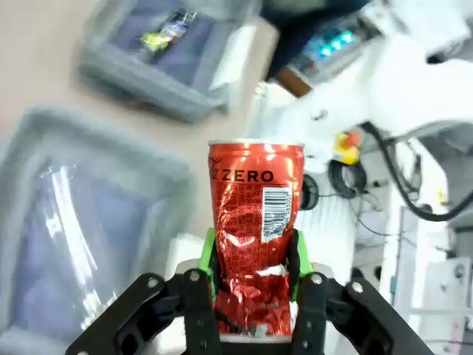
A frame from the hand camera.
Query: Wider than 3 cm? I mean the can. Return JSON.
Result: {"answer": true}
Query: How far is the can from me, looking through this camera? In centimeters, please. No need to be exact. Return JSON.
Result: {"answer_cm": 12}
